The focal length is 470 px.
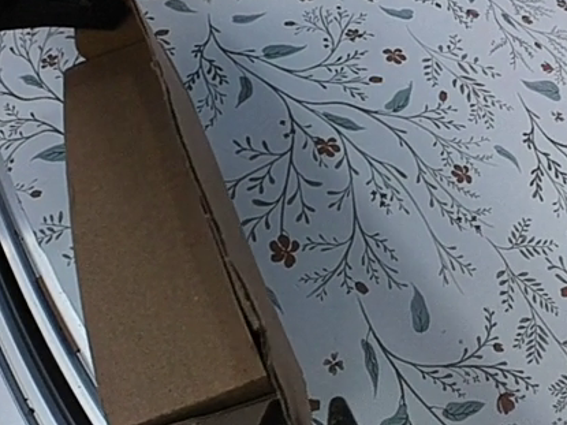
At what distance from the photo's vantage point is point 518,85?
311 mm

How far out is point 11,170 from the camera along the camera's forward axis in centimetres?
28.9

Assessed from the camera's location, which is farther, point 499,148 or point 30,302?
point 499,148

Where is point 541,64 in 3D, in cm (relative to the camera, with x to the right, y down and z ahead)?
(20.7, -11.6, 32.0)

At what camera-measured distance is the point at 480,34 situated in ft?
1.093

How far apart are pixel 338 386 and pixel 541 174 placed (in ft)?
0.629

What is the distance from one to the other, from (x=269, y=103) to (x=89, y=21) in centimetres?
14.3

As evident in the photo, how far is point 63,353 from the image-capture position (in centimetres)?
25.5

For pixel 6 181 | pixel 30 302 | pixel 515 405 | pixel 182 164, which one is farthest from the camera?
pixel 6 181

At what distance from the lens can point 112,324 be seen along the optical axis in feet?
0.428

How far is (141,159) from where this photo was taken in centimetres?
16.6

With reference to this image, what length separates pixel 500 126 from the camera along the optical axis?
11.68 inches

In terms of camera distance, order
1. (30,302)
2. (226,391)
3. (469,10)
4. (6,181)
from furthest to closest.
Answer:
(469,10)
(6,181)
(30,302)
(226,391)

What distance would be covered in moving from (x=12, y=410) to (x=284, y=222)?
0.200 metres

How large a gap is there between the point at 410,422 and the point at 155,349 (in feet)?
0.523

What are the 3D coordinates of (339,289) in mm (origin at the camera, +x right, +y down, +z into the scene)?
(31, 42, 255)

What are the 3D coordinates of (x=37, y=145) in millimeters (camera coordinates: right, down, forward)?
(-175, -45, 298)

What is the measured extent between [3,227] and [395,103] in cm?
28.6

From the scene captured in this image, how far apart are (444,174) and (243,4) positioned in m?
0.207

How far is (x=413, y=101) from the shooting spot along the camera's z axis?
306mm

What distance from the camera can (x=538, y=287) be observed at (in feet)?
0.820

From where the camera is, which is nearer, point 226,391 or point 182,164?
point 226,391

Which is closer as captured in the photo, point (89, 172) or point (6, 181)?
point (89, 172)
